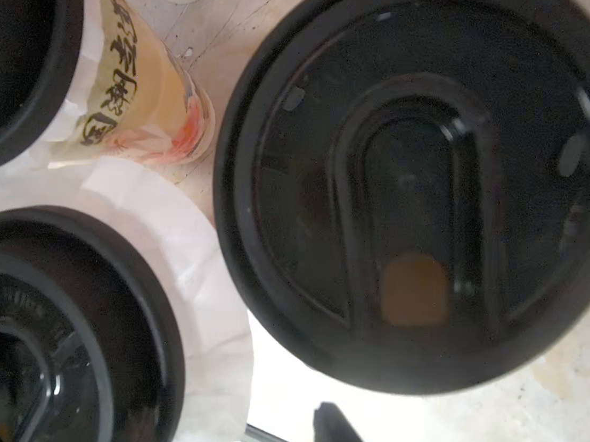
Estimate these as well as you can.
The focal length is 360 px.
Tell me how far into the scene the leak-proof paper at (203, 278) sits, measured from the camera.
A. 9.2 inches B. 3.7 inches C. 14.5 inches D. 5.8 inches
B. 3.7 inches
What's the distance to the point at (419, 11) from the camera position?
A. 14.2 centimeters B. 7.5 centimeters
B. 7.5 centimeters
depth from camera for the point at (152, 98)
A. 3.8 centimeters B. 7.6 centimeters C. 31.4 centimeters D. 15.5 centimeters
D. 15.5 centimeters
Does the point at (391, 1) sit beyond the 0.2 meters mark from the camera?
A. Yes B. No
B. No
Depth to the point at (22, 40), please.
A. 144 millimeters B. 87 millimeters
B. 87 millimeters
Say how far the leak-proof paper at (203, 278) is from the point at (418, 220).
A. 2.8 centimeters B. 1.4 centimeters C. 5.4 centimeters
C. 5.4 centimeters
